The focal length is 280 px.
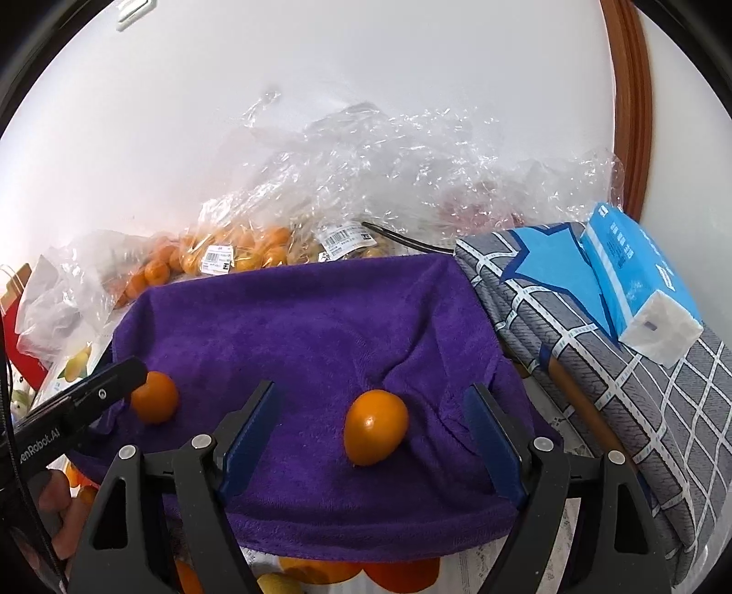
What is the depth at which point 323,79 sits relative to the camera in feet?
0.87

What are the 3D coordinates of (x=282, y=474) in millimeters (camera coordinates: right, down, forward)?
(-51, 93, 135)

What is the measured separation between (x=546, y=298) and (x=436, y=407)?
0.337ft

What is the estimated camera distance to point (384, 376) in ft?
0.60

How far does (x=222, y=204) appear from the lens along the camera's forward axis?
330 millimetres

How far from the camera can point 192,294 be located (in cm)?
24.3

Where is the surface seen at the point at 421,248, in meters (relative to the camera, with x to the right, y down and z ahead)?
(0.048, -0.060, 0.265)

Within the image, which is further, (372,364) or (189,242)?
(189,242)

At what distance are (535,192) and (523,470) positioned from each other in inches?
14.99

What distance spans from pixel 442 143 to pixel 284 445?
14.20 inches

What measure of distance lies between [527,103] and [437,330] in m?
0.37

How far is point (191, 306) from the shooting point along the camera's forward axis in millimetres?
244

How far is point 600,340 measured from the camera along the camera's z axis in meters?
0.14

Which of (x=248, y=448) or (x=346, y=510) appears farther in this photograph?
(x=346, y=510)

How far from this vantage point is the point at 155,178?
31.4 centimetres

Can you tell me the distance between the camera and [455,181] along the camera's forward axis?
1.022ft

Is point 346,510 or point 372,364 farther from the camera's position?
point 372,364
